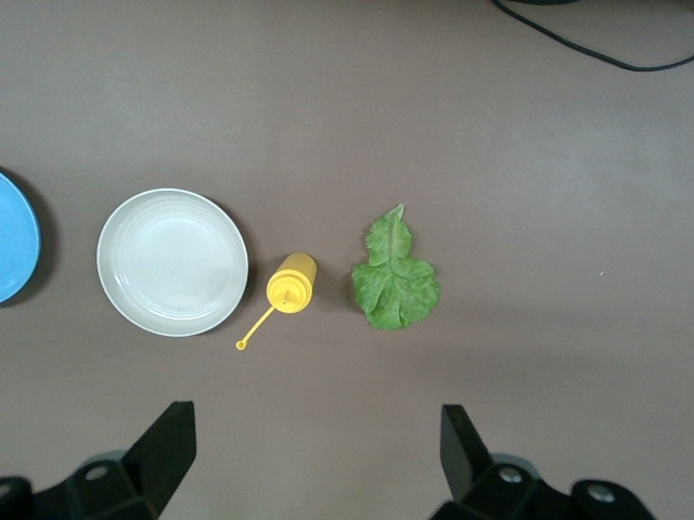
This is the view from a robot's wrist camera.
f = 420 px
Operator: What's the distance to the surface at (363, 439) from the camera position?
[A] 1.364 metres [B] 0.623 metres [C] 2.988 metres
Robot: [B]
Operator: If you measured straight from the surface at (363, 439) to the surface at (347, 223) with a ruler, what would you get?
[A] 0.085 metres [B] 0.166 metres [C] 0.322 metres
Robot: [C]
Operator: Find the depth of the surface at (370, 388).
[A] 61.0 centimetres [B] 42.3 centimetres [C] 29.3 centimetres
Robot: [A]
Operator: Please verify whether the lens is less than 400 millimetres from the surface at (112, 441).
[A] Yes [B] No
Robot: [B]
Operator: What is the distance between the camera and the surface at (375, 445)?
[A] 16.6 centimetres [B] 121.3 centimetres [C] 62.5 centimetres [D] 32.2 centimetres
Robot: [C]
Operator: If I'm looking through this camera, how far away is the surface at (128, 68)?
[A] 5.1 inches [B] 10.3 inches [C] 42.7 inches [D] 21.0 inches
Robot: [D]
